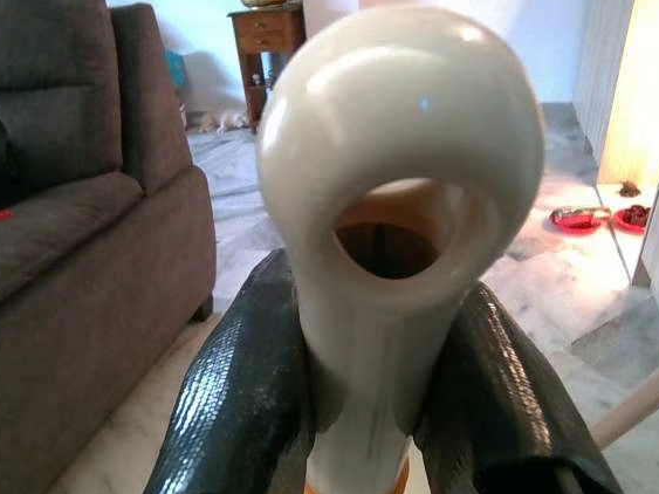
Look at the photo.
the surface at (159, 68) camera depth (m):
0.994
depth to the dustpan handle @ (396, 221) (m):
0.062
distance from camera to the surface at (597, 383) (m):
1.037
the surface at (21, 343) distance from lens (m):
0.811
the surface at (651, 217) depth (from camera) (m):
1.222
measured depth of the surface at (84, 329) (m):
0.868
